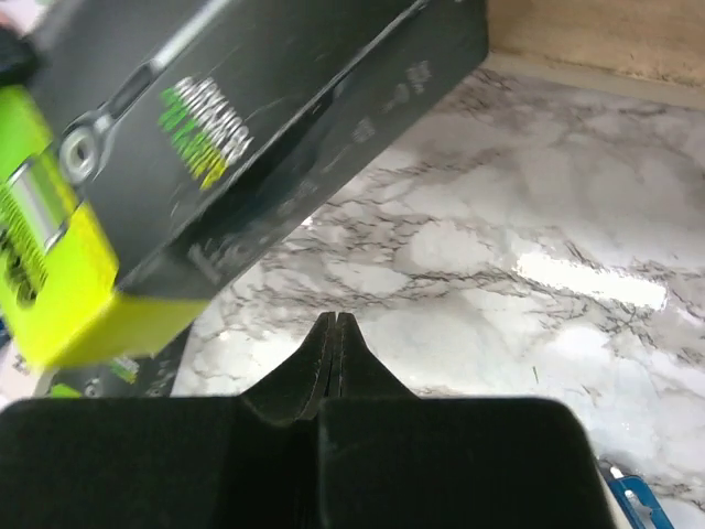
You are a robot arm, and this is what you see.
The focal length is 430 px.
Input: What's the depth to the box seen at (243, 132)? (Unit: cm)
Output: Somewhere near 11.8 cm.
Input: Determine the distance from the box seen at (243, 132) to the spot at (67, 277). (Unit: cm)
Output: 7.3 cm or so.
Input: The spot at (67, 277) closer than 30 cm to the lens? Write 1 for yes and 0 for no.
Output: 1
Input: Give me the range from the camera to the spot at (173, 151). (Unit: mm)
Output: The camera is 123 mm from the spot at (173, 151).
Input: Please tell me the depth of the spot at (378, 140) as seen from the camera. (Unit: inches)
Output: It's roughly 5.9 in from the lens.
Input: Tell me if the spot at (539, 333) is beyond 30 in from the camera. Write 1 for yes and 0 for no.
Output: 0
